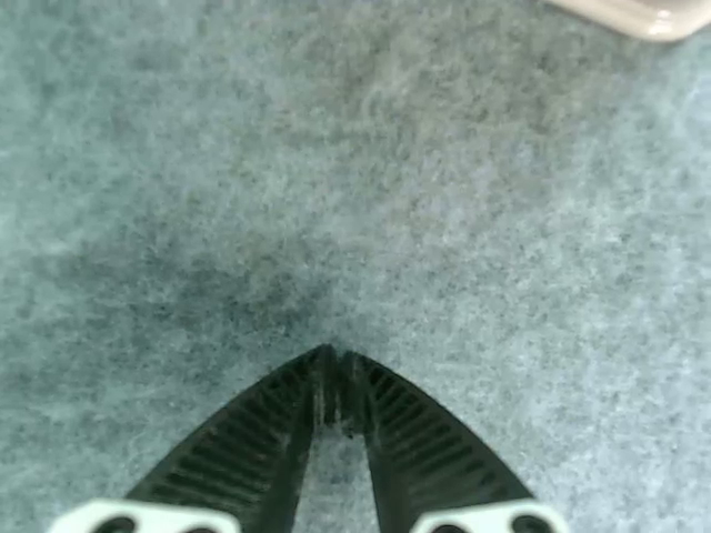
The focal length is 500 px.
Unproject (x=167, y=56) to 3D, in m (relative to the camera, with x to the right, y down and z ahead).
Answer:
(-0.050, -0.056, 0.138)

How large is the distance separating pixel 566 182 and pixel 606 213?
0.014m

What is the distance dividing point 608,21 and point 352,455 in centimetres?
13.7

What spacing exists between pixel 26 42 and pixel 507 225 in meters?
0.140

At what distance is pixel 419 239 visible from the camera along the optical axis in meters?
0.140

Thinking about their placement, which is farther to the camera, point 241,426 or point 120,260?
point 120,260

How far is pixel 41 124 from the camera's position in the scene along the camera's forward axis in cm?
13.8

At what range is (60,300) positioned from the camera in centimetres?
13.9

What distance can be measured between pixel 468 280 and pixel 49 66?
0.128 metres

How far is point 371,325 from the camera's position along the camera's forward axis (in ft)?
0.462

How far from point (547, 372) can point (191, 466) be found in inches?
3.85

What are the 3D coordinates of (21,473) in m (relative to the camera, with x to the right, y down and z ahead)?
(-0.092, 0.059, 0.141)

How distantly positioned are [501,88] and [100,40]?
4.32 inches

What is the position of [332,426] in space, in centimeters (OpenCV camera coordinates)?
(-0.5, 4.4, 13.4)

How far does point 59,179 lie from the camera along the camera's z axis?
0.454 ft

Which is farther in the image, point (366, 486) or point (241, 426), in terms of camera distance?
point (366, 486)

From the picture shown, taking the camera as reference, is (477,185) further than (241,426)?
Yes

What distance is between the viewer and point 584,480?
0.142 m

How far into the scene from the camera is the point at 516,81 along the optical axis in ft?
0.456

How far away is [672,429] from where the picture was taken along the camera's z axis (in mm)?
142

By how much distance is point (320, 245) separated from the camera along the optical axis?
14.0 cm
